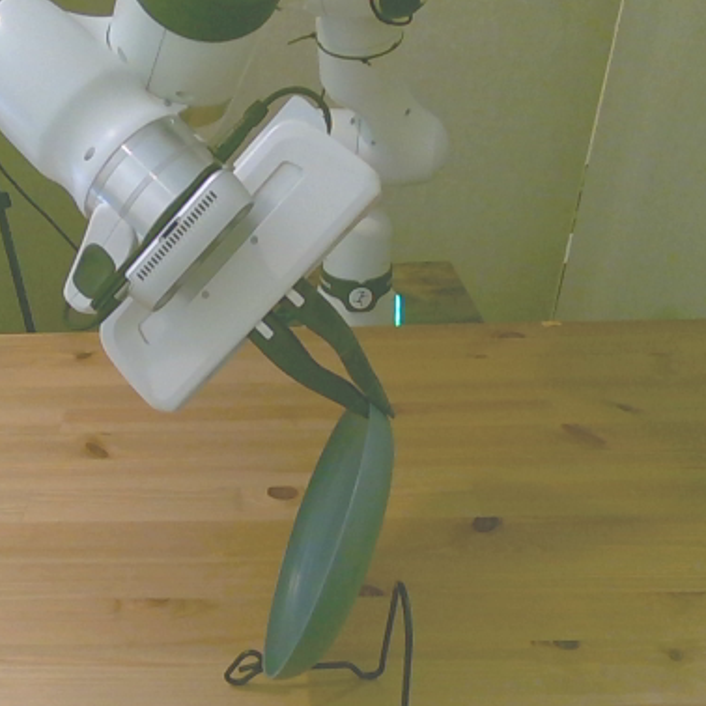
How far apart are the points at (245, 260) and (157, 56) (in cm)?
14.1
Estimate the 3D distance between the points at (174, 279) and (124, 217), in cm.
5.0
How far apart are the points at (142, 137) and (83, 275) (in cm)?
9.1
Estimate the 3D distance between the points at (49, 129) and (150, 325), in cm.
13.1
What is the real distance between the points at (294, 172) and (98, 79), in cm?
12.8
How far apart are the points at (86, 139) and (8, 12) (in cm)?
9.1
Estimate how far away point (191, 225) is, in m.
0.43
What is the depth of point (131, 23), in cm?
44.7
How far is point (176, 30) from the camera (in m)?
0.43
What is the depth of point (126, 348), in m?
0.46
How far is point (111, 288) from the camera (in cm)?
45.2
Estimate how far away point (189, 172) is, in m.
0.42
